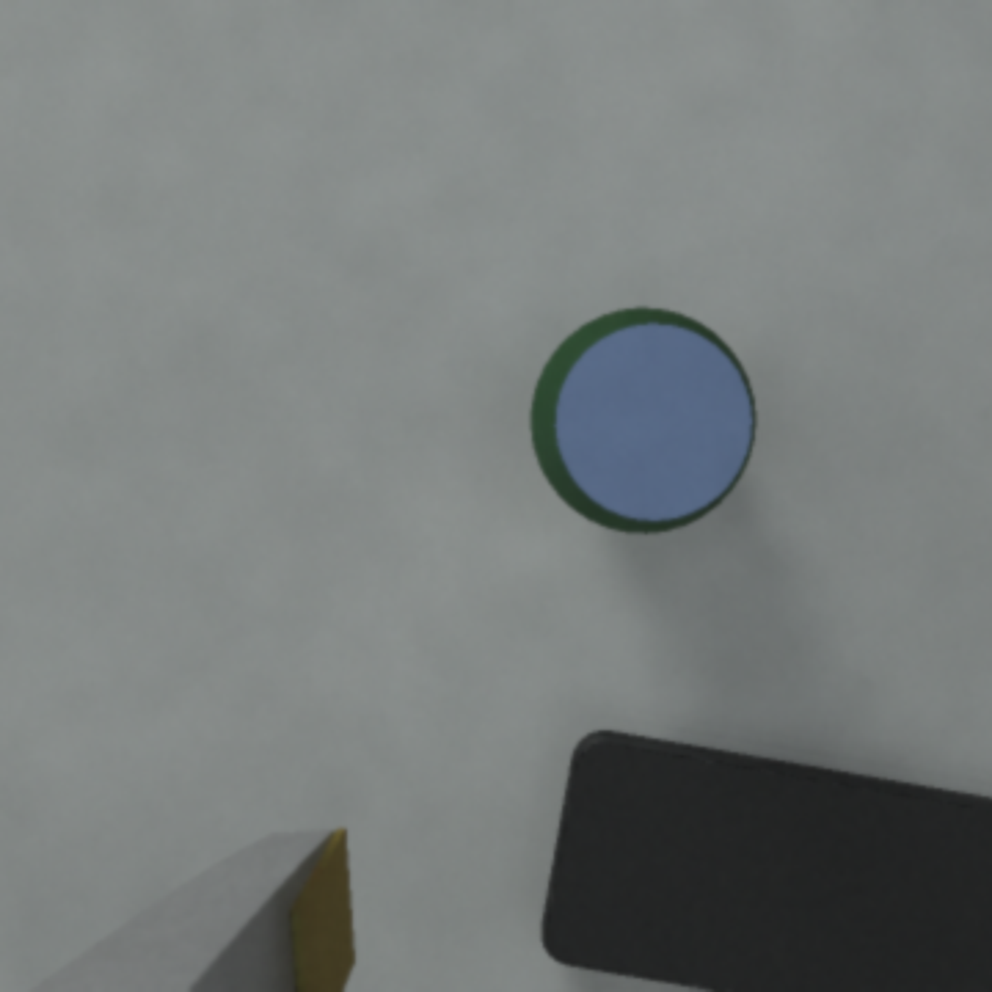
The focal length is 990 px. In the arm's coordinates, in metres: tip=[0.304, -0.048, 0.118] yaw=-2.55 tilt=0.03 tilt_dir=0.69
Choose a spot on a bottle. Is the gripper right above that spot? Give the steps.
Bottle: at (643, 420)
Going straight down, the gripper lands at: (636, 594)
Offset right in the picture ≈ -0.001 m
Offset up in the picture ≈ 0.051 m
Picture right, in the arm's axes = (cos(yaw), sin(yaw)) = (cos(-2.55), sin(-2.55)) = (-0.830, -0.558)
Picture up, in the arm's axes = (-sin(yaw), cos(yaw)) = (0.558, -0.830)
Move = offset right * picture right + offset up * picture up = -0.001 * (-0.830, -0.558) + 0.051 * (0.558, -0.830) = (0.029, -0.042) m
New position = tip + move = (0.304, -0.048) + (0.029, -0.042) = (0.333, -0.090) m
Distance to move = sqrt(0.029^2 + (-0.042)^2) = 0.051 m
Lined up (within 0.02 m)? 0.051 >= 0.02, so no
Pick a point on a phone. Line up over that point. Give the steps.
Phone: at (781, 877)
Going straight down, the gripper lands at: (636, 594)
Offset right in the picture ≈ 0.038 m
Offset up in the picture ≈ -0.083 m
Picture right, in the arm's axes = (cos(yaw), sin(yaw)) = (cos(-2.55), sin(-2.55)) = (-0.830, -0.558)
Picture up, in the arm's axes = (-sin(yaw), cos(yaw)) = (0.558, -0.830)
Move = offset right * picture right + offset up * picture up = 0.038 * (-0.830, -0.558) + (-0.083) * (0.558, -0.830) = (-0.078, 0.048) m
New position = tip + move = (0.304, -0.048) + (-0.078, 0.048) = (0.226, 0.000) m
Distance to move = sqrt((-0.078)^2 + 0.048^2) = 0.092 m
Lined up to begin with (within 0.02 m)? 0.092 >= 0.02, so no
